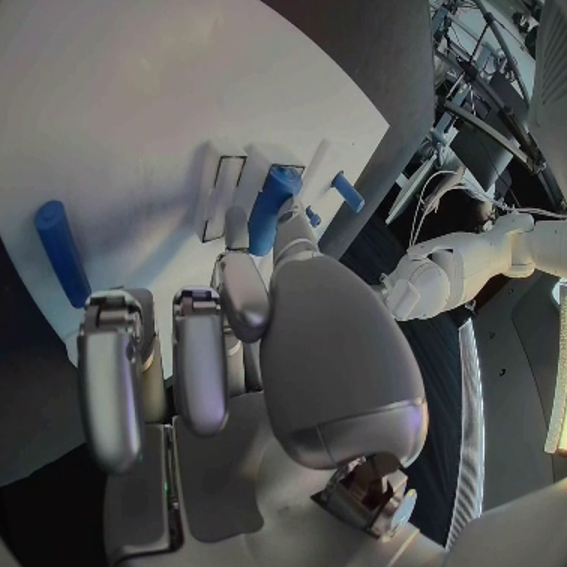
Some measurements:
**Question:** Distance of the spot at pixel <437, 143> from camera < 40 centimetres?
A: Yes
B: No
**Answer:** B: No

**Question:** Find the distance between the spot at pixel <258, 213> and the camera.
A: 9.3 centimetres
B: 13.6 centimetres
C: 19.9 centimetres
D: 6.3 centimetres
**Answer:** B: 13.6 centimetres

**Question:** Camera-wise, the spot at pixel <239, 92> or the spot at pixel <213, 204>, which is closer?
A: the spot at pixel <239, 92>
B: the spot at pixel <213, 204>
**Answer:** A: the spot at pixel <239, 92>

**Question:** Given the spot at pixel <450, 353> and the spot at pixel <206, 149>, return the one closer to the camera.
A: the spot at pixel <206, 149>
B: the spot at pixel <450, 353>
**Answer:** A: the spot at pixel <206, 149>

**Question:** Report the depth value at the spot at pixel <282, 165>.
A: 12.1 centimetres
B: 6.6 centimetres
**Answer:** A: 12.1 centimetres

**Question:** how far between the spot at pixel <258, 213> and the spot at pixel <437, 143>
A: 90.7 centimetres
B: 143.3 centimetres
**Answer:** B: 143.3 centimetres

